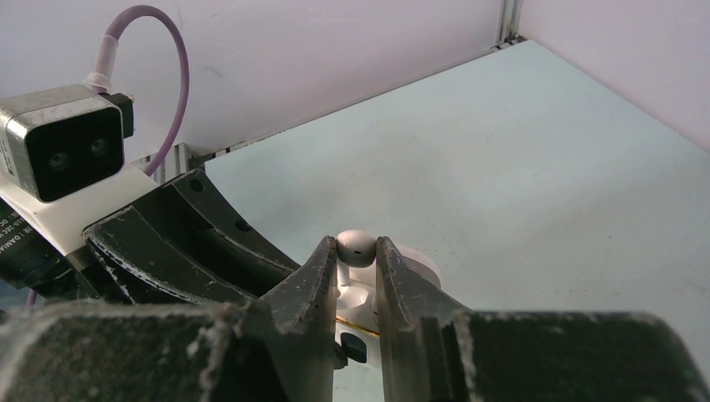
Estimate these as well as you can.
Given pixel (666, 126) and pixel (548, 81), the farther one from the lens is pixel (548, 81).
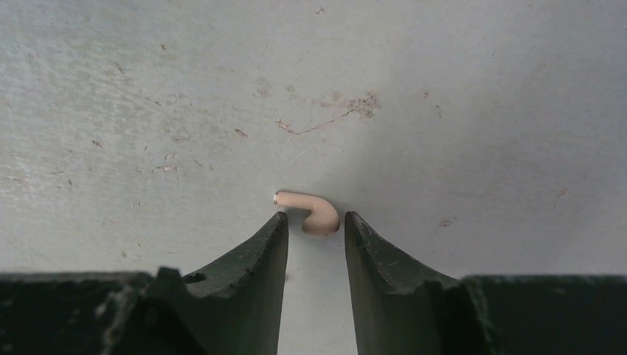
Given pixel (392, 265) and pixel (305, 177), the farther one from the lens is pixel (305, 177).
